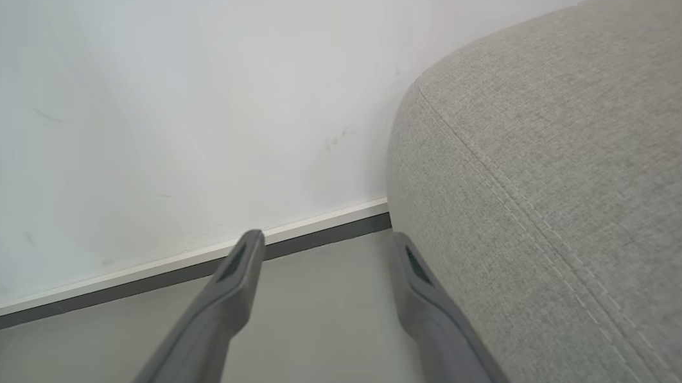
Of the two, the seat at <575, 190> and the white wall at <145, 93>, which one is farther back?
The white wall

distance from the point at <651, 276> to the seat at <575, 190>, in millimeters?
45 mm

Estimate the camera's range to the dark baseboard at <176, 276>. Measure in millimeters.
606 mm

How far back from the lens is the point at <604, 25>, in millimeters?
208 mm

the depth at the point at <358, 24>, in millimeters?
399 mm

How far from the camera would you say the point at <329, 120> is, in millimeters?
466 mm

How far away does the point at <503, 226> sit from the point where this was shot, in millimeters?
153 mm

